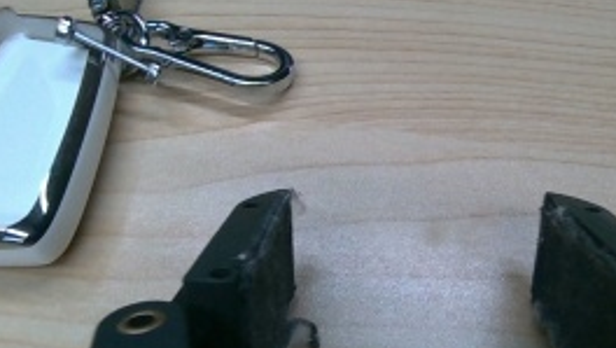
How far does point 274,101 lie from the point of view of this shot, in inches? About 5.5 in.
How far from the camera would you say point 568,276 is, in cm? It's roughly 7.6 cm from the lens.
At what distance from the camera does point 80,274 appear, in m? Somewhere near 0.116 m.
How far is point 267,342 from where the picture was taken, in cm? 7.5 cm from the camera.
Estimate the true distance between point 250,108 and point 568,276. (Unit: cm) Close to 9.0 cm.
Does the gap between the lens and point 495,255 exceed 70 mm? yep
